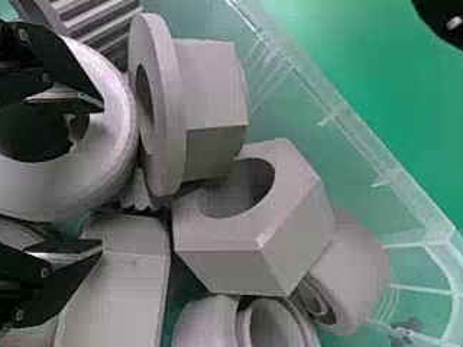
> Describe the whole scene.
A translucent bin sits on a green surface and is filled with light grey parts, some hexagonal with round holes and others ring-shaped or rounded. Black gripper fingers reach in from the left, over a thick ring-shaped part. Another dark piece shows at the top right corner.
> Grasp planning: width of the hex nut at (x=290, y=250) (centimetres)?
8.8 centimeters.
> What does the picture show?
A clear plastic bin holding a jumble of grey parts, including hex-shaped pieces with holes, with dark gripper fingers at the left edge.
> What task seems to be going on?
Picking parts from a bin
